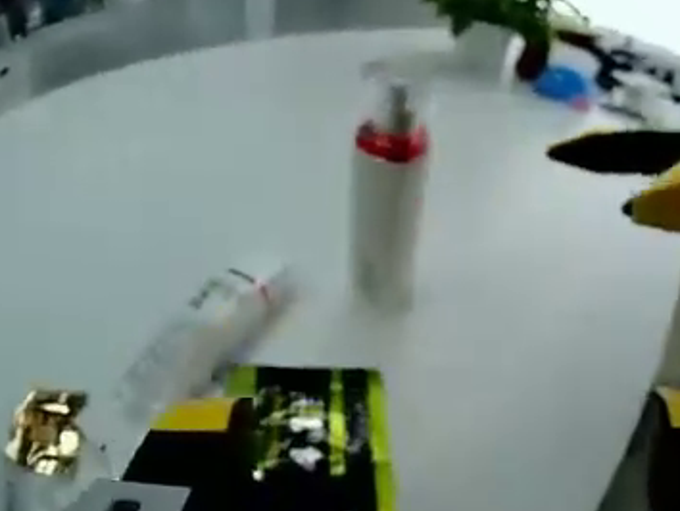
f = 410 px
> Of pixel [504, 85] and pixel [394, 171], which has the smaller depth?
pixel [394, 171]
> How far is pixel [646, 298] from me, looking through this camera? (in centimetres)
29.1 centimeters
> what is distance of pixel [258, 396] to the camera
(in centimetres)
23.5 centimeters
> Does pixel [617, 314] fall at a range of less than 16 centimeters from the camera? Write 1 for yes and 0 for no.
0
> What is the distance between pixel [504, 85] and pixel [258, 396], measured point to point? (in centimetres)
84.1 centimeters
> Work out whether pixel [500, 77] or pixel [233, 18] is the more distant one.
pixel [233, 18]
